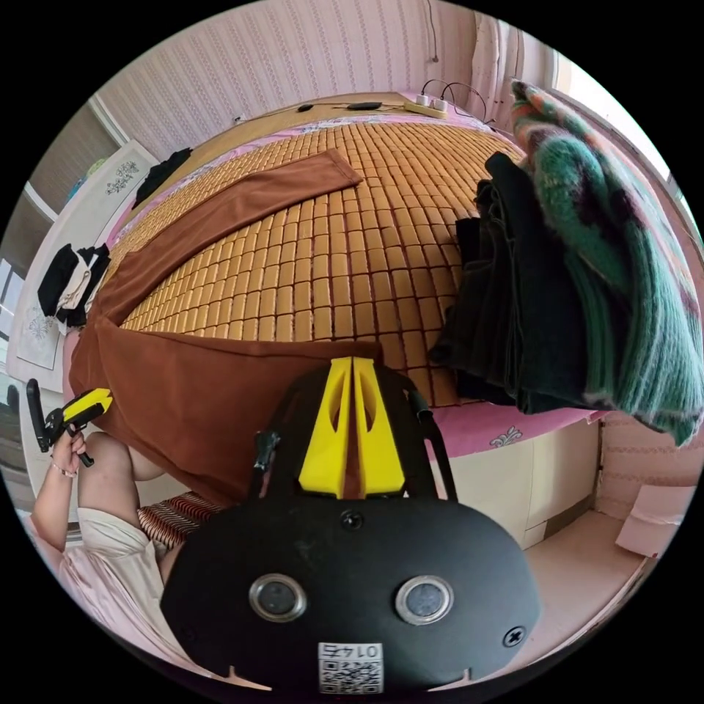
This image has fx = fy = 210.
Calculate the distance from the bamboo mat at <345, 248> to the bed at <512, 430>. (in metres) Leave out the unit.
0.344
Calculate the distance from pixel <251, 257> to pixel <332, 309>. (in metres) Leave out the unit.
0.187
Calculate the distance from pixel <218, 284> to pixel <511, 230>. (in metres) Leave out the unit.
0.407
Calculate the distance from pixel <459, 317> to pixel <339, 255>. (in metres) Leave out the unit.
0.189
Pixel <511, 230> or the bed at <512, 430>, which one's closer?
pixel <511, 230>
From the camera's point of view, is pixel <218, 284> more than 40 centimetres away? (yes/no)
No.
